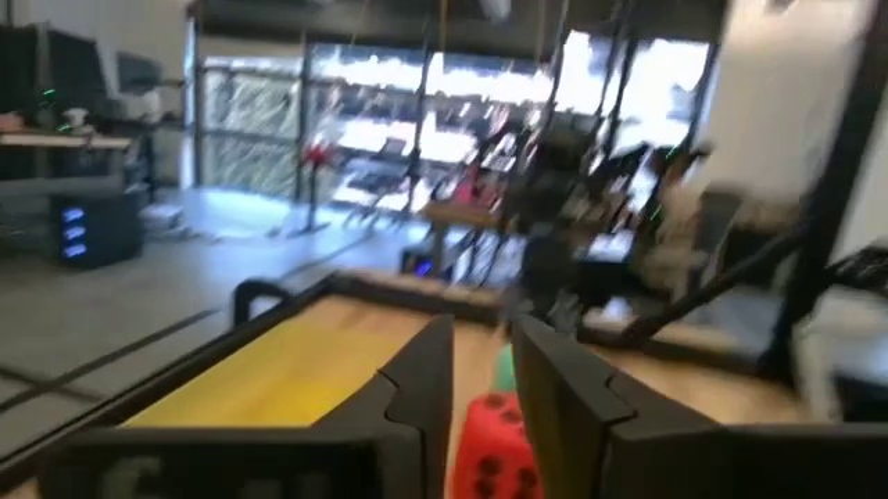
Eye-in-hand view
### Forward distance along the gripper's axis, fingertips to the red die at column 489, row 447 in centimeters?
around 16.1 cm

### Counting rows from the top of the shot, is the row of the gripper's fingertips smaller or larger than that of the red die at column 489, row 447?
smaller

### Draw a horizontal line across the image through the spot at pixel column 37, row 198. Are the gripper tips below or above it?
below

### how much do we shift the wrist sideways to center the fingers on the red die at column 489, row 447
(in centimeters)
2.0 cm right

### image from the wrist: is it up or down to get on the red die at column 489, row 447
down

